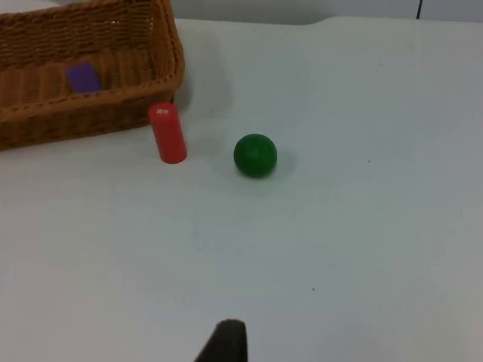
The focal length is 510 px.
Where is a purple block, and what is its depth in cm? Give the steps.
Position in the image: (83, 79)
Edge pixels: (70, 83), (96, 75)
Size in pixels = sqrt((96 - 70)^2 + (83 - 75)^2) = 27 px
Real size ≈ 3.0 cm
Distance = focal length * real size / size in pixels = 510 * 3.0 / 27 = 56.7 cm
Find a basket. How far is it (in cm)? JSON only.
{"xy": [128, 40], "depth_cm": 67.5}
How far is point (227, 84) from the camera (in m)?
0.65
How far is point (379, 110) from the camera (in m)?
0.60
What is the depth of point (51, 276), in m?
0.47
